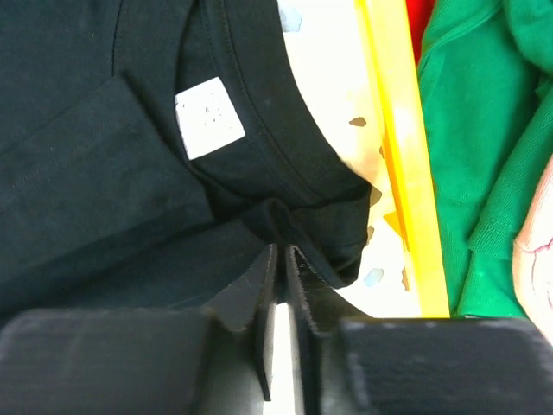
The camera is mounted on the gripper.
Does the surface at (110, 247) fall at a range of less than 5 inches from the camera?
no
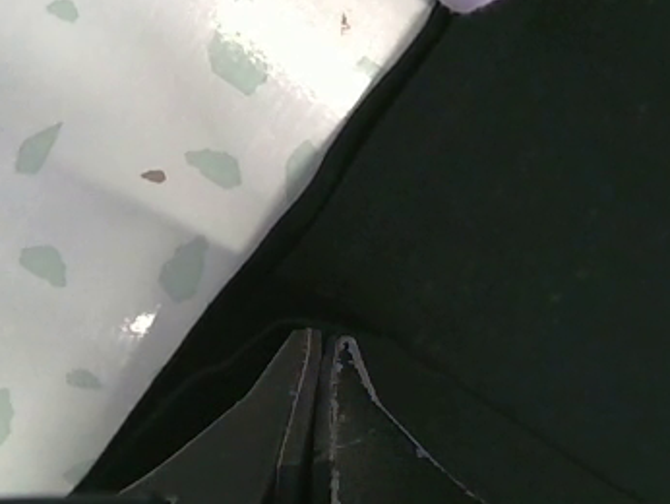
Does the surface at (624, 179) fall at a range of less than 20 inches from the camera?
yes
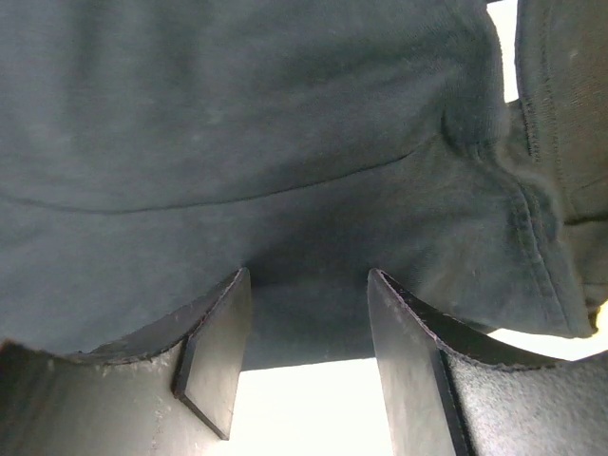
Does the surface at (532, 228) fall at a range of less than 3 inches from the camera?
no
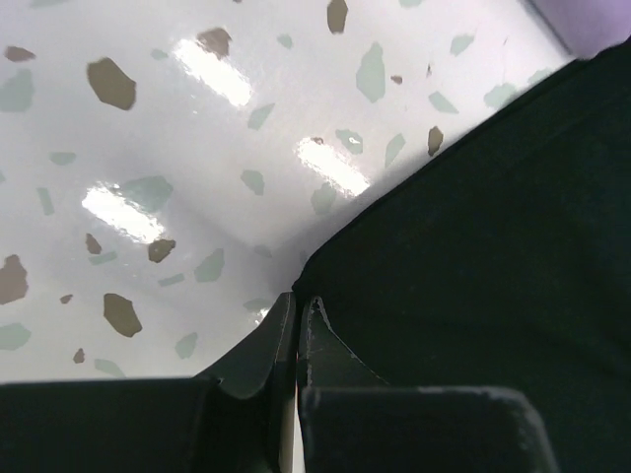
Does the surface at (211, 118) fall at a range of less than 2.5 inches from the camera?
no
